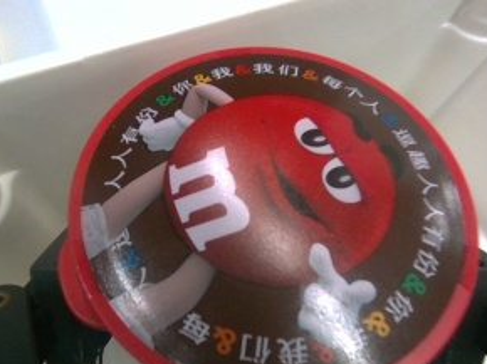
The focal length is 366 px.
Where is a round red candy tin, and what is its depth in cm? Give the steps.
Position in the image: (271, 227)
Edges: (69, 225), (476, 225)
Apparent span = 476 − 69 = 407 px
Real span ≈ 5.9 cm
Depth = focal length × real span / apparent span = 366 × 5.9 / 407 = 5.3 cm
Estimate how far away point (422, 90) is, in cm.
14.8
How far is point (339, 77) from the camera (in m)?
0.064
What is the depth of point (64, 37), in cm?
19.1
